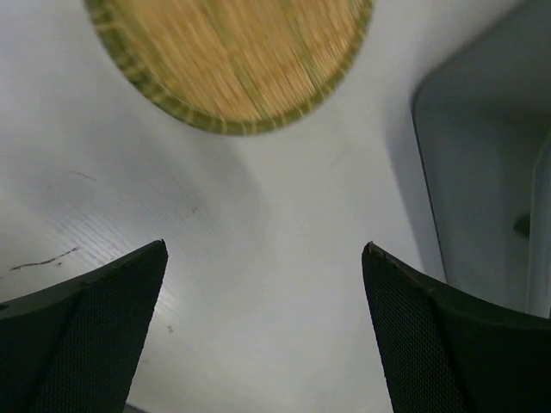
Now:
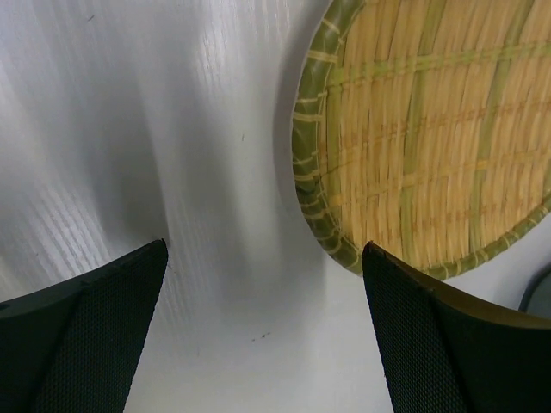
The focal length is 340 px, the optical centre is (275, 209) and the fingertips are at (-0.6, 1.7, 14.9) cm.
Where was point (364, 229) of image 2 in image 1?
[212, 98]
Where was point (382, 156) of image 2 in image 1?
[195, 36]
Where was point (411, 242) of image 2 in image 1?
[259, 96]
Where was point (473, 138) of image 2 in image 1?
out of view
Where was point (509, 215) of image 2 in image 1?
[335, 47]
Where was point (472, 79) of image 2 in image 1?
out of view
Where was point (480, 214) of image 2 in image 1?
[311, 55]
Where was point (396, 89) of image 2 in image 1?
out of view
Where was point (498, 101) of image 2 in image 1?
out of view
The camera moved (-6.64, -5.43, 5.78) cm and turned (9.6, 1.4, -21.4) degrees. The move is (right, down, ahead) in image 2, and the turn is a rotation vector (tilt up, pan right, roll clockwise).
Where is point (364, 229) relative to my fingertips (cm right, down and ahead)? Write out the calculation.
Same point in image 1: (212, 98)
Lens distortion: small
With the camera's turn undone = (212, 98) rotated by (-9.6, -1.4, 21.4) degrees = (239, 141)
Disparity in x = 239 - 364 = -125 px
Pixels from centre = 239 - 275 = -36 px
Depth = (focal length · move right - pixels from centre · move ahead) / disparity = (340 · (-6.64) - (-36) · 5.78) / (-125) = (-2257.6 - (-208.08)) / (-125) = -2049.52 / (-125) = 16.4 cm
Right of the camera = (x - centre x) · depth / focal length = (364 - 275) · 16.4 / 340 = 4.3 cm
Down from the camera = (y - centre y) · depth / focal length = (229 - 209) · 16.4 / 340 = 1.0 cm
Offset = (right, down, depth) - fingertips = (4.3, 1.0, 16.4) - (-0.6, 1.7, 14.9) = (4.9, -0.7, 1.5) cm
Would closing now pinch that exact spot? no
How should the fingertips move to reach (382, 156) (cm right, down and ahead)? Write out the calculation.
Same point in image 1: (195, 36)
Lens distortion: small
With the camera's turn undone = (195, 36) rotated by (-9.6, -1.4, 21.4) degrees = (247, 84)
Disparity in x = 247 - 382 = -135 px
Pixels from centre = 247 - 275 = -28 px
Depth = (focal length · move right - pixels from centre · move ahead) / disparity = (340 · (-6.64) - (-28) · 5.78) / (-135) = (-2257.6 - (-161.84)) / (-135) = -2095.76 / (-135) = 15.5 cm
Right of the camera = (x - centre x) · depth / focal length = (382 - 275) · 15.5 / 340 = 4.9 cm
Down from the camera = (y - centre y) · depth / focal length = (156 - 209) · 15.5 / 340 = -2.4 cm
Offset = (right, down, depth) - fingertips = (4.9, -2.4, 15.5) - (-0.6, 1.7, 14.9) = (5.5, -4.1, 0.6) cm
Would closing now pinch that exact spot? no
